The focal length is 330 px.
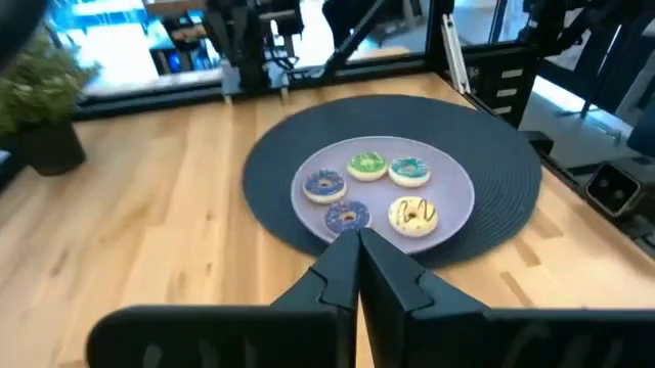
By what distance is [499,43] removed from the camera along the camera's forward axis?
72.6cm

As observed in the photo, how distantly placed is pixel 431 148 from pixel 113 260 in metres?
0.39

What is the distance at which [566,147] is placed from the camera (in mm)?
2014

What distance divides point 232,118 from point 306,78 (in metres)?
0.17

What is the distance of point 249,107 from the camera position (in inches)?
24.19

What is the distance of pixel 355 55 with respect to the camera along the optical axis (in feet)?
2.43

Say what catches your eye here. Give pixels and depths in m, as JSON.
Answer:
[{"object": "small donuts", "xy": [348, 208], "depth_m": 0.354}]

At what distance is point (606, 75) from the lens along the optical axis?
7.056 feet

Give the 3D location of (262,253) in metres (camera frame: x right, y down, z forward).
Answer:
(-0.070, 0.068, 0.344)

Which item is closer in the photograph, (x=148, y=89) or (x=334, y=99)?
(x=334, y=99)

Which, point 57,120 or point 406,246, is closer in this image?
point 406,246

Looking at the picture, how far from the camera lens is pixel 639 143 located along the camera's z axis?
1.09m

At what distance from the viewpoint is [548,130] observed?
7.145ft

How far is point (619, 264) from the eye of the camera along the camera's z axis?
0.994 feet

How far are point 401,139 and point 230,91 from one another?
0.36 meters

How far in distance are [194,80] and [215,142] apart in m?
0.26

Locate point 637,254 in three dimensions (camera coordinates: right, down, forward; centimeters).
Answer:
(29.0, 6.3, 31.0)
